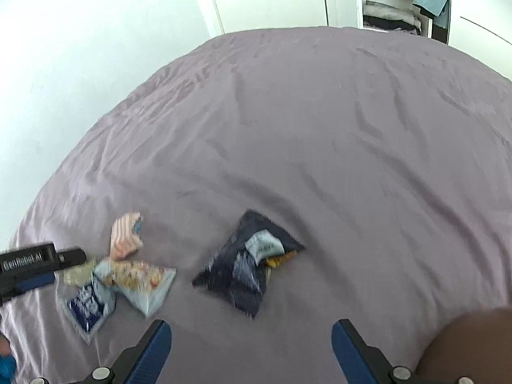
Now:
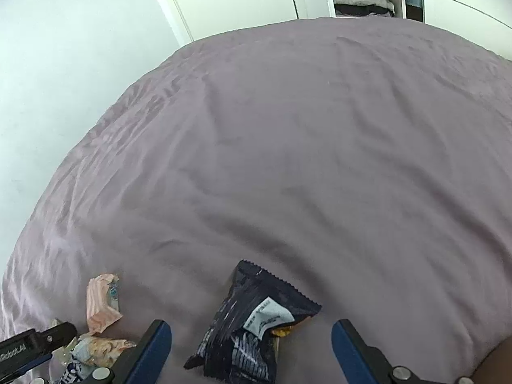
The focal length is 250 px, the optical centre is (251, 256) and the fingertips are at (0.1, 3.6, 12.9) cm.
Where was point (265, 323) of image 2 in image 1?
[261, 249]
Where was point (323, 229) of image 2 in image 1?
[315, 194]
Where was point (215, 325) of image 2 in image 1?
[222, 252]
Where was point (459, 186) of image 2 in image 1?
[435, 179]
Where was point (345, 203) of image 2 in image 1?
[335, 178]
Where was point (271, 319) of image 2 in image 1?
[266, 246]
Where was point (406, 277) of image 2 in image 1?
[378, 239]
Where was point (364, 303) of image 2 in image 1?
[342, 251]
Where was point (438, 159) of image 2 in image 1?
[421, 156]
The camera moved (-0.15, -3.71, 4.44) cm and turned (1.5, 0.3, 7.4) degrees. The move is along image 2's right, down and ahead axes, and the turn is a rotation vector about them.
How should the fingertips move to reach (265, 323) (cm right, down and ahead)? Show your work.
In image 1: (261, 249)
Lens distortion: small
Without the rotation = (261, 249) rotated by (-1.5, -0.3, -7.4) degrees = (259, 254)
Disparity in y = 254 − 323 = -69 px
Pixels from centre = 254 − 256 = -2 px
Depth = (focal length × move down − pixels from centre × move ahead) / disparity = (250 × (-3.71) − (-2) × 4.44) / (-69) = (-927.5 − (-8.88)) / (-69) = -918.62 / (-69) = 13.3 cm
Right of the camera = (x − centre x) × depth / focal length = (265 − 251) × 13.3 / 250 = 0.7 cm
Down from the camera = (y − centre y) × depth / focal length = (323 − 256) × 13.3 / 250 = 3.6 cm
From the fingertips = (right, down, depth) − fingertips = (0.7, 3.6, 13.3) − (0.1, 3.6, 12.9) = (0.6, 0.0, 0.4) cm
Would closing now pinch that exact spot? yes
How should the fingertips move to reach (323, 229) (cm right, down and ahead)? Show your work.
In image 1: (315, 194)
Lens distortion: too large to triangulate
Depth by eye ≈ 16.6 cm
Right of the camera ≈ 5.0 cm
Down from the camera ≈ -1.8 cm
From the fingertips = (right, down, depth) − fingertips = (5.0, -1.8, 16.6) − (0.1, 3.6, 12.9) = (4.9, -5.4, 3.7) cm
Would closing now pinch that exact spot? no
